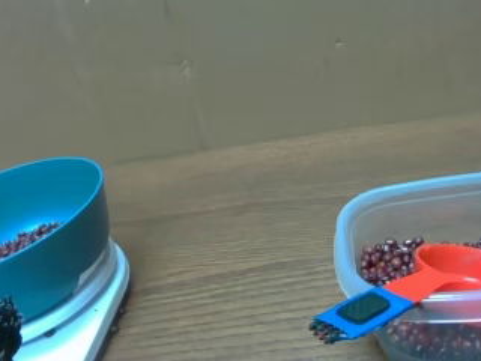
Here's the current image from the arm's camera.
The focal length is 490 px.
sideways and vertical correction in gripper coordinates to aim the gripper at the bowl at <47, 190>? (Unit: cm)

Left 19.6 centimetres, then down 14.8 centimetres.

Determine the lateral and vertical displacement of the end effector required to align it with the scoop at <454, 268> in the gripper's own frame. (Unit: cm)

Right 11.3 centimetres, then down 10.9 centimetres.

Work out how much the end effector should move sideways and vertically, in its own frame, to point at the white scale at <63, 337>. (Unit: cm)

Left 14.1 centimetres, then down 19.7 centimetres.

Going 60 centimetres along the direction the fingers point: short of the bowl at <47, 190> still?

Nope.

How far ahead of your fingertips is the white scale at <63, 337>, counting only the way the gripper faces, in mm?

187 millimetres.

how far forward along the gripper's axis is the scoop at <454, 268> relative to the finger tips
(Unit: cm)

15.7 centimetres.

